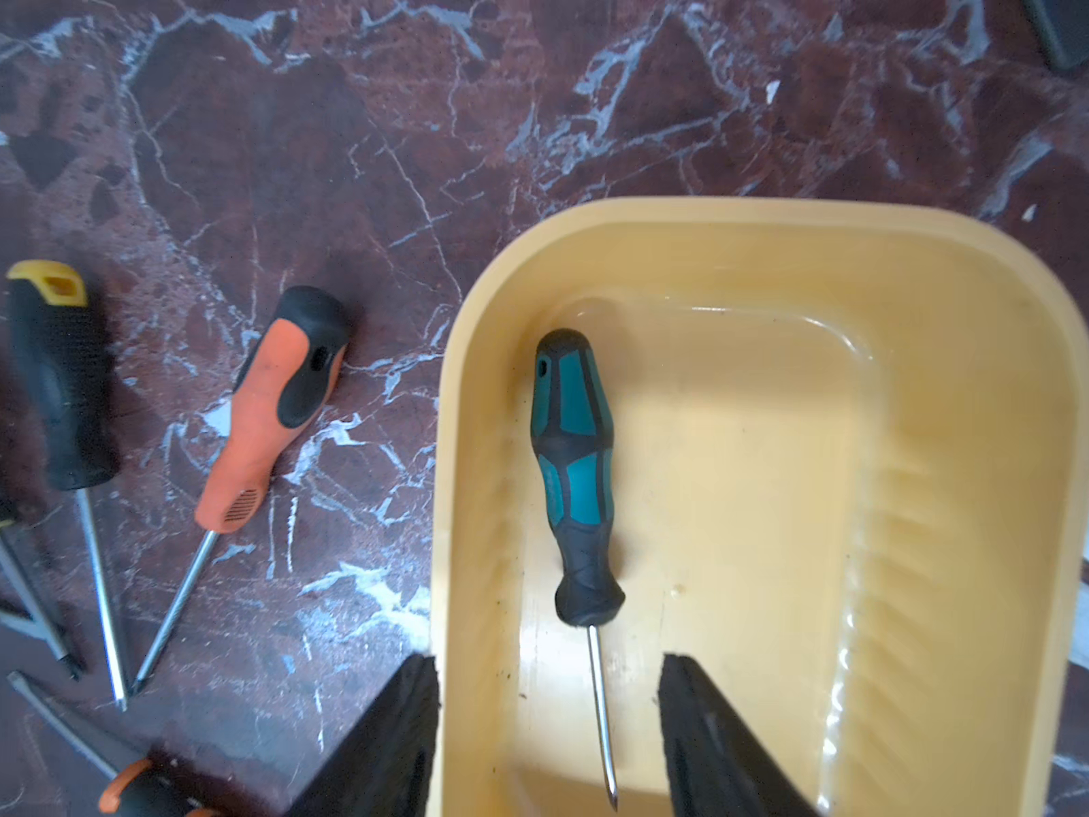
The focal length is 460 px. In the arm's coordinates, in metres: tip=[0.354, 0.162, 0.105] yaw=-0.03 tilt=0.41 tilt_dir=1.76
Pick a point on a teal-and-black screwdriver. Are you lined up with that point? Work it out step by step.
Teal-and-black screwdriver: pixel (573, 468)
Where the gripper would land: (567, 551)
Offset right in the image ≈ 0.002 m
Offset up in the image ≈ 0.029 m
Image right, in the arm's axes = (cos(yaw), sin(yaw)) = (cos(-0.03), sin(-0.03)) = (1.000, -0.030)
Image up, in the arm's axes = (-sin(yaw), cos(yaw)) = (0.030, 1.000)
Move = offset right × image right + offset up × image up = 0.002 × (1.000, -0.030) + 0.029 × (0.030, 1.000) = (0.003, 0.029) m
New position = tip + move = (0.354, 0.162) + (0.003, 0.029) = (0.357, 0.191) m
Length of the move = √(0.003² + 0.029²) = 0.029 m
Lined up (within 0.02 m)? 0.029 ≥ 0.02, so no
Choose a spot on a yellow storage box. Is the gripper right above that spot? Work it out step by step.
Yellow storage box: pixel (968, 495)
Where the gripper would land: (567, 551)
Offset right in the image ≈ 0.123 m
Offset up in the image ≈ 0.026 m
Image right, in the arm's axes = (cos(yaw), sin(yaw)) = (cos(-0.03), sin(-0.03)) = (1.000, -0.030)
Image up, in the arm's axes = (-sin(yaw), cos(yaw)) = (0.030, 1.000)
Move = offset right × image right + offset up × image up = 0.123 × (1.000, -0.030) + 0.026 × (0.030, 1.000) = (0.124, 0.022) m
New position = tip + move = (0.354, 0.162) + (0.124, 0.022) = (0.478, 0.184) m
Length of the move = √(0.124² + 0.022²) = 0.126 m
Lined up (within 0.02 m)? 0.126 ≥ 0.02, so no
